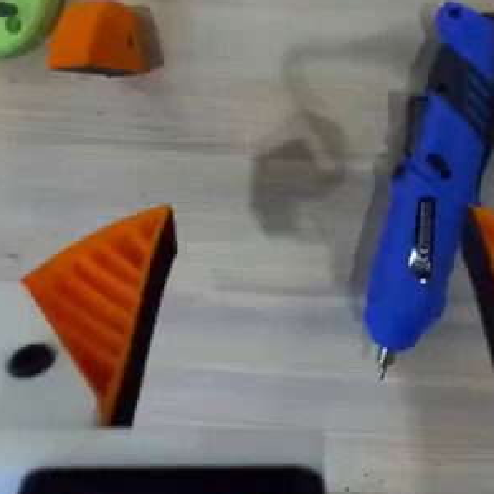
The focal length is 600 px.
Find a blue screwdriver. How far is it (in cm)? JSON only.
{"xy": [458, 109], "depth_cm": 33.4}
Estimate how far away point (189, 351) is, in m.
0.404
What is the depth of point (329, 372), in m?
0.403
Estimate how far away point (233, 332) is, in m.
0.400
